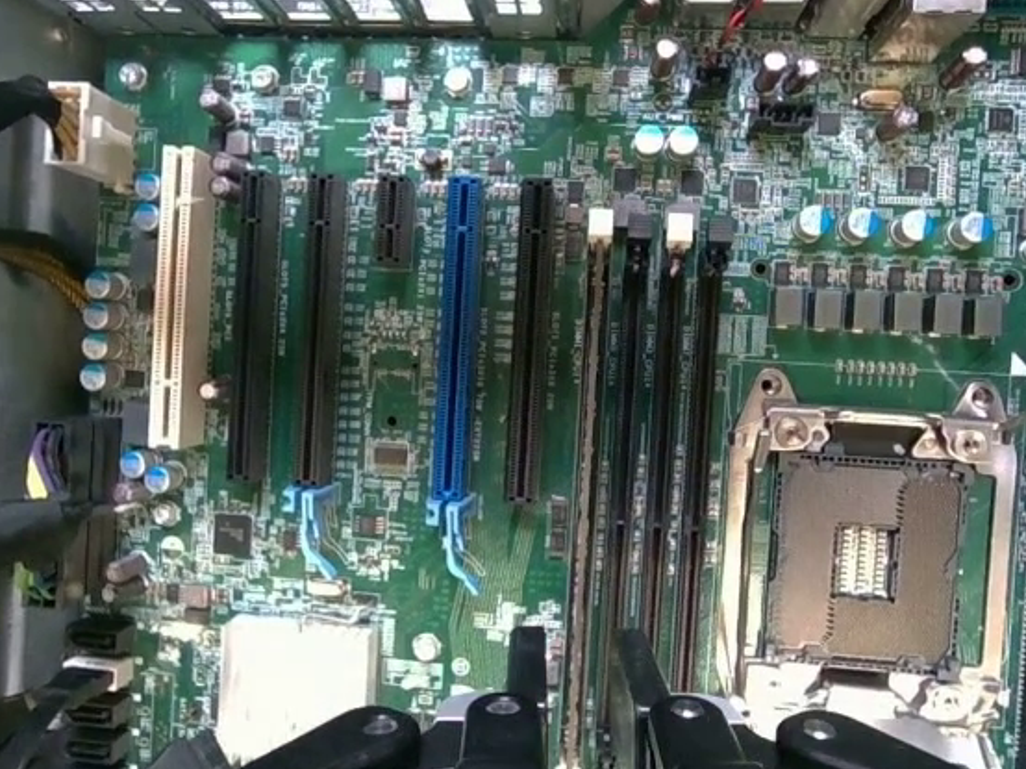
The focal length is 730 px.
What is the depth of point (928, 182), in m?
0.199
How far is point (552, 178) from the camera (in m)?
0.202
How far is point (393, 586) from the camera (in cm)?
21.5
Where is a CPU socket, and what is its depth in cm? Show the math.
Position in the image: (867, 564)
Edges: (722, 557), (1008, 578)
Size in the image = √((1008 − 722)² + (578 − 557)²) = 287 px
True size ≈ 7.8 cm
Distance = focal length × true size / size in the image = 730 × 7.8 / 287 = 19.8 cm
